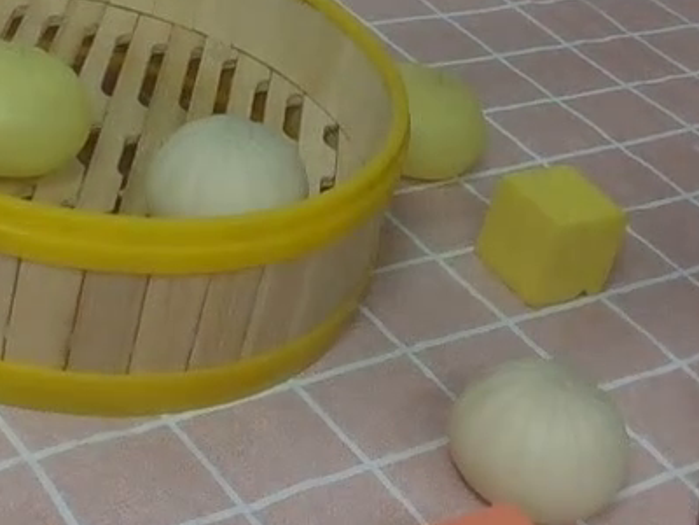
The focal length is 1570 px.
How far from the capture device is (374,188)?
481 millimetres

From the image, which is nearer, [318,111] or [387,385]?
[387,385]

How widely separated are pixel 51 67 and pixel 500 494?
19.1cm

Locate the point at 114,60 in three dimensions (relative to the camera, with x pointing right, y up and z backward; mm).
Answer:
(-88, 76, -585)

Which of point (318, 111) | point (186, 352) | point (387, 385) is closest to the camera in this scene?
point (186, 352)

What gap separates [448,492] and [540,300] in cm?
11.9

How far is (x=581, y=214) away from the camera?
56.5 cm

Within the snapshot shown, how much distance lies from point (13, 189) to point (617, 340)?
223mm

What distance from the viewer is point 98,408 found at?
17.89 inches

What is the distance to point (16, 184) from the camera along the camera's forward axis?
0.49 m

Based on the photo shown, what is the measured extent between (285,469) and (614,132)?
30.3 centimetres

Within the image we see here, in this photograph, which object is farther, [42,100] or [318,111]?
[318,111]

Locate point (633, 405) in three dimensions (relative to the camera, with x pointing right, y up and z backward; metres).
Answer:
(0.094, -0.047, -0.545)

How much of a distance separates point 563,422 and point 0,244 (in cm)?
16.7

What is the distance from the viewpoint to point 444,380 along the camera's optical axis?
52.2 cm

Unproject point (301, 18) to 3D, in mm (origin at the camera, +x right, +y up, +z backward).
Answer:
(-18, 91, -587)

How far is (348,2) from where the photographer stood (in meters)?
0.74

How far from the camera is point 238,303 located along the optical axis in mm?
458

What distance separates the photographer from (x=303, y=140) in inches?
22.23

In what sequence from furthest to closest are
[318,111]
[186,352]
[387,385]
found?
[318,111]
[387,385]
[186,352]

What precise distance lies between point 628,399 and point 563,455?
94mm

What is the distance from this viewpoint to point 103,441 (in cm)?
44.7

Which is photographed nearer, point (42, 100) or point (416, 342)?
point (42, 100)
